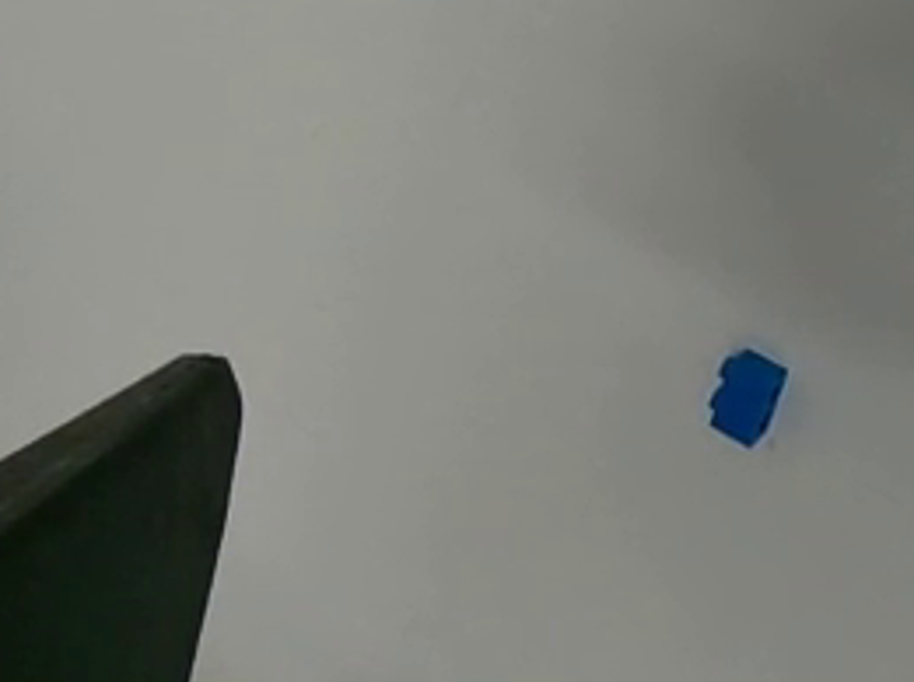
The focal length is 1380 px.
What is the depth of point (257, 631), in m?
0.385
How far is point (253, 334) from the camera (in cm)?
34.3
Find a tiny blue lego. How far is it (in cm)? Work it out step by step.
Position in the image: (747, 396)
Edge pixels: (728, 440), (760, 355)
Apparent size = sqrt((760 - 728)^2 + (440 - 355)^2) = 91 px
True size ≈ 1.8 cm
Distance from the camera = focal length * true size / apparent size = 1380 * 1.8 / 91 = 27.3 cm
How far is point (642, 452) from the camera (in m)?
0.290
